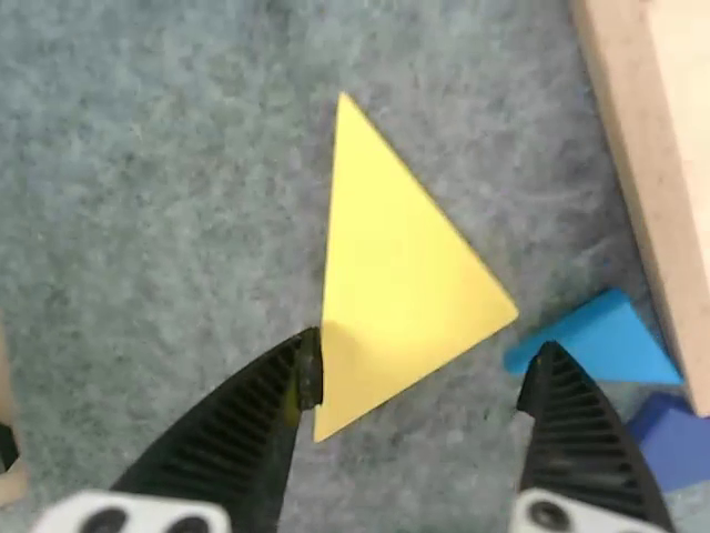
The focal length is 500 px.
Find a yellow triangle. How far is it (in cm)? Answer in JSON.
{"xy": [411, 297], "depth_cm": 13.2}
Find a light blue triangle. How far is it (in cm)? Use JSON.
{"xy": [605, 335], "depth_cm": 13.1}
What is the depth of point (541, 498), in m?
0.075
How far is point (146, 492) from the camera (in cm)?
7.7
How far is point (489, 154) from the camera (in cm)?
12.0
